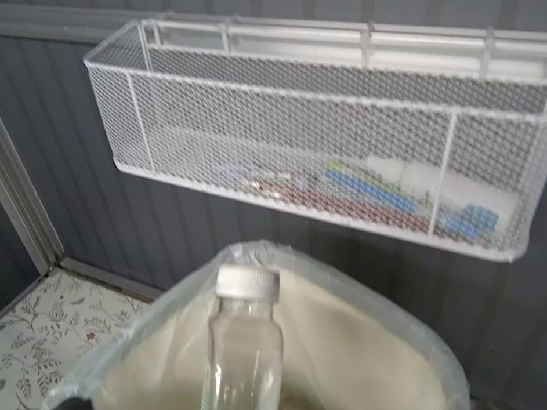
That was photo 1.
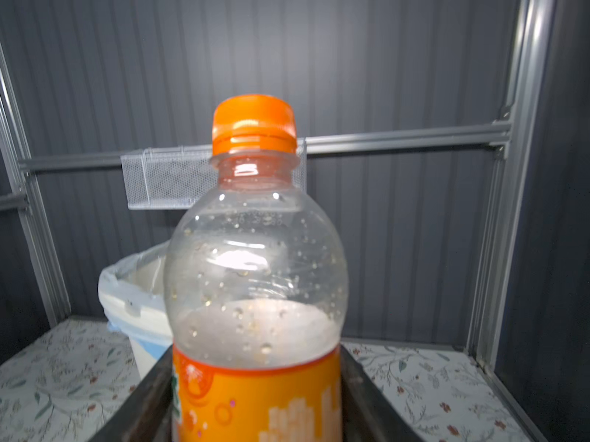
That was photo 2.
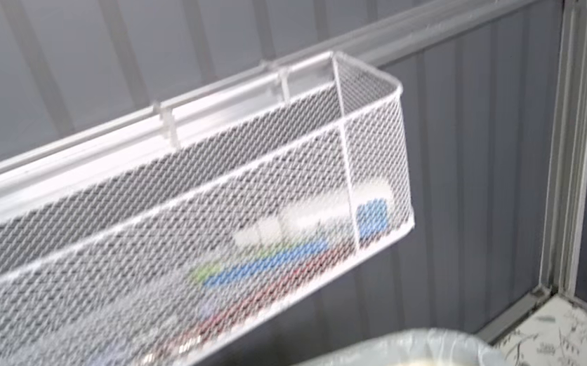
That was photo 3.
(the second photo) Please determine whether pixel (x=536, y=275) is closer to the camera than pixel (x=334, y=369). No
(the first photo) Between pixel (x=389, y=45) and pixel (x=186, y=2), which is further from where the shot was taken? Pixel (x=186, y=2)
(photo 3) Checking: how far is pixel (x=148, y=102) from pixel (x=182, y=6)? 7.0 centimeters
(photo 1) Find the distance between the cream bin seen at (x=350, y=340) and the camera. 35.8 centimeters
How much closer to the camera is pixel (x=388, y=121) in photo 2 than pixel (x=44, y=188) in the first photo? 22.2 centimeters
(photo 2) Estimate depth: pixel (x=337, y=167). 57.5 centimeters
